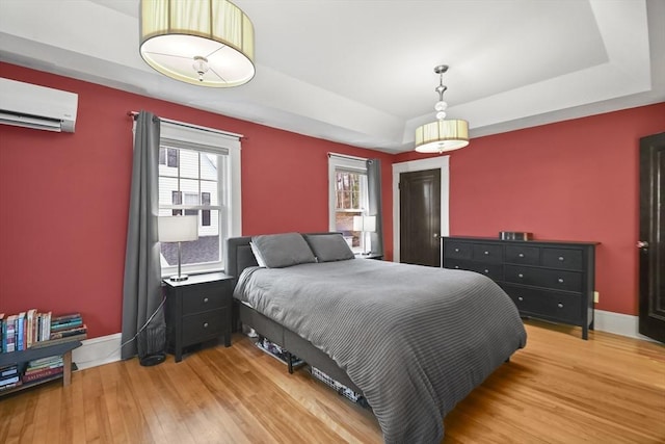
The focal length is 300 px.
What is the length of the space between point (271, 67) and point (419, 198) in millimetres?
3097

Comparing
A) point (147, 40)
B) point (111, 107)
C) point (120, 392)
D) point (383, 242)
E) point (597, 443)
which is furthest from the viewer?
point (383, 242)

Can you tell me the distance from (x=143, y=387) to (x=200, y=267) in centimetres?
125

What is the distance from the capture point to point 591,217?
11.0 ft

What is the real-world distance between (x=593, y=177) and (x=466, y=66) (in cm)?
198

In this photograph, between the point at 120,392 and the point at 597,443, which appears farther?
the point at 120,392

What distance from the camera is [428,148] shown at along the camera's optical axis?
2.89m

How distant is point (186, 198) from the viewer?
10.3ft

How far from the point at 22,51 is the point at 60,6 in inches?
16.3

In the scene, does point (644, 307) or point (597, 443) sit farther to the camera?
point (644, 307)

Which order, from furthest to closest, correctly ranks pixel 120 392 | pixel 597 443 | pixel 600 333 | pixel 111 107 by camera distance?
pixel 600 333, pixel 111 107, pixel 120 392, pixel 597 443

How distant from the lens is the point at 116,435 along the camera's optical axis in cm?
168

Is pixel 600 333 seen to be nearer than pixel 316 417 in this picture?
No

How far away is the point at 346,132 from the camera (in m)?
3.91

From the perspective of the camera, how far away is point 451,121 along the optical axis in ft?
8.64

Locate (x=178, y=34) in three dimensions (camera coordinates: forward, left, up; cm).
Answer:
(119, 62, 75)

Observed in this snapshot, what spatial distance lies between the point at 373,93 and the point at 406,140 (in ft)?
4.13

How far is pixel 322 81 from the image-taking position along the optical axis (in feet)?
10.3

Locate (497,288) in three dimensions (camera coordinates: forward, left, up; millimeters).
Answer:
(2422, -1335, -539)

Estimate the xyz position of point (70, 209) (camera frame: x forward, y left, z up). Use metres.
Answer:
(2.41, 2.12, 0.10)

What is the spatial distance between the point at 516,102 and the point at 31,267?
4.81 m

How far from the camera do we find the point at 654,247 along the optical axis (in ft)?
9.43

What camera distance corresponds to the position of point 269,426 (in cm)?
175
